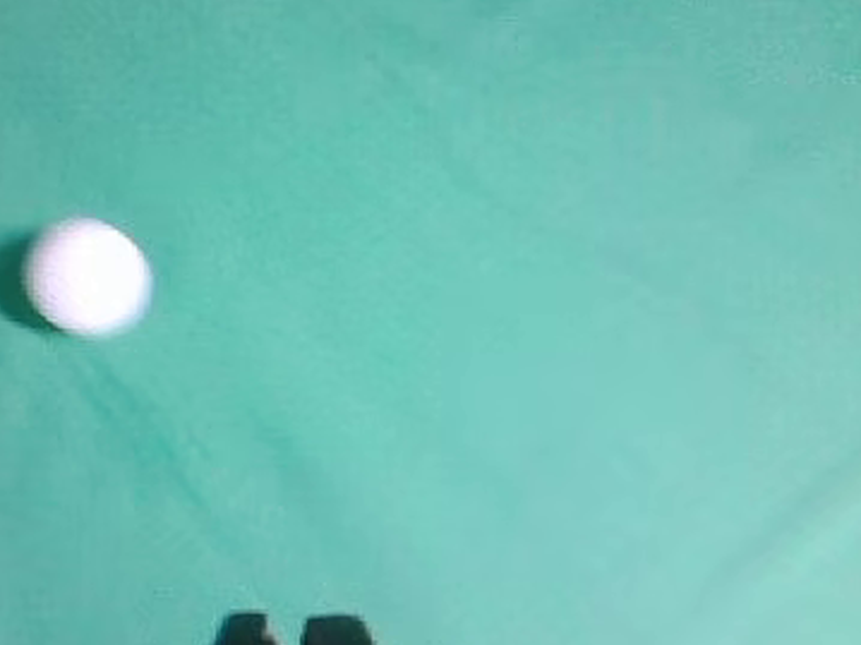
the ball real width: 5.0 cm.
